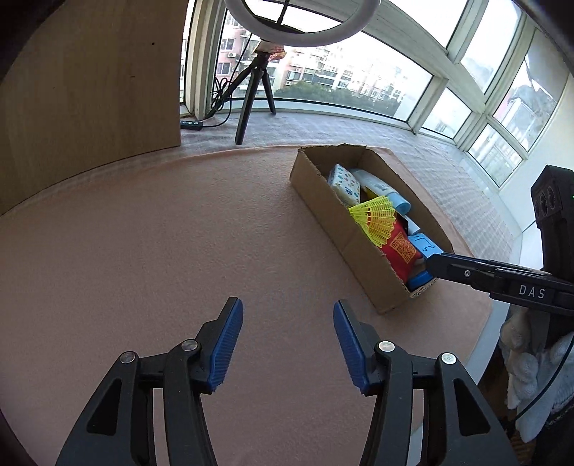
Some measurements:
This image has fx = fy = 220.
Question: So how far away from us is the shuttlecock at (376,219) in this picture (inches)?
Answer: Estimated at 10.8 inches.

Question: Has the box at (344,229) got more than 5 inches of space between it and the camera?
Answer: Yes.

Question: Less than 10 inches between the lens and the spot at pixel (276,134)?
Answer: No.

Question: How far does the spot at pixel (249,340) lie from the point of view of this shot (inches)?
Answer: Roughly 8.2 inches from the viewpoint.

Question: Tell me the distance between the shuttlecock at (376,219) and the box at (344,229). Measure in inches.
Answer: Around 1.9 inches.

